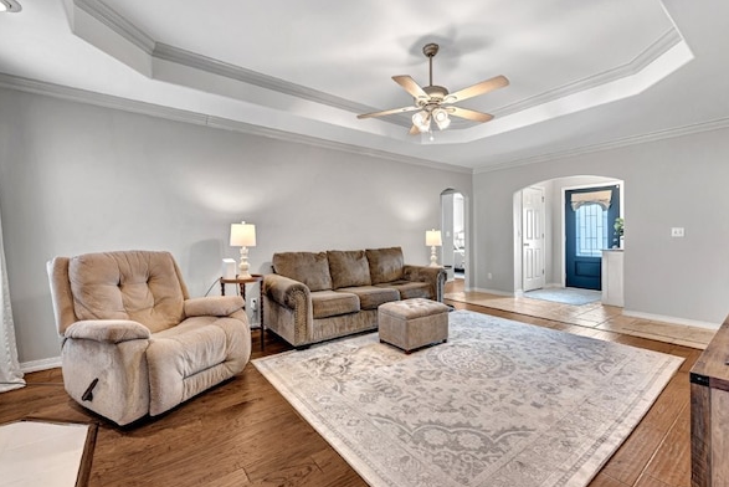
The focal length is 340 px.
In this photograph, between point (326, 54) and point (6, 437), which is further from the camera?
point (326, 54)

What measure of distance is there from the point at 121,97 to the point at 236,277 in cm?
204

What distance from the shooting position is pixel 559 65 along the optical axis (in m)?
3.07

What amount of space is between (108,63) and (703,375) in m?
3.92

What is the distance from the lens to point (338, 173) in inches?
194

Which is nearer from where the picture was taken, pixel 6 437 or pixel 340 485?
pixel 340 485

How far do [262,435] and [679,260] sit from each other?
518 cm

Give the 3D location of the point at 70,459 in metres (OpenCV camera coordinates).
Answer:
(-1.59, 1.16, 1.87)

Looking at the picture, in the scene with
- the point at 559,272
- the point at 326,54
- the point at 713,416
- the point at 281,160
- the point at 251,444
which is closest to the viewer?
the point at 713,416

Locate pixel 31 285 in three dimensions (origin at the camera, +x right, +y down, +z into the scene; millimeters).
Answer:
(-2906, 362, 3027)

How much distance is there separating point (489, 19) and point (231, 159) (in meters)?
3.01

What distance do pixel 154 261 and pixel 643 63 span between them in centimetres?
466

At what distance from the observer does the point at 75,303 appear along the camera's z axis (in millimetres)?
2424

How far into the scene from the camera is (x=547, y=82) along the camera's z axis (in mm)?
3427

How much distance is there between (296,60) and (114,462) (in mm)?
3110

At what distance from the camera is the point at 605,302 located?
214 inches

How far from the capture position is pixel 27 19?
2089 millimetres

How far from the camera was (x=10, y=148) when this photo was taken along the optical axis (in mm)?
2908

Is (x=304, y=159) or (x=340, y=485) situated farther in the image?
(x=304, y=159)

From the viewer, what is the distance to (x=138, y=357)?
2.13m

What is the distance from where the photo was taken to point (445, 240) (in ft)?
28.4

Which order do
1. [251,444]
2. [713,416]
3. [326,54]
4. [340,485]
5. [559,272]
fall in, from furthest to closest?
[559,272] → [326,54] → [251,444] → [340,485] → [713,416]

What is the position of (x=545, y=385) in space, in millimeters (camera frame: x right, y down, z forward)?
(1382, 1082, 2564)
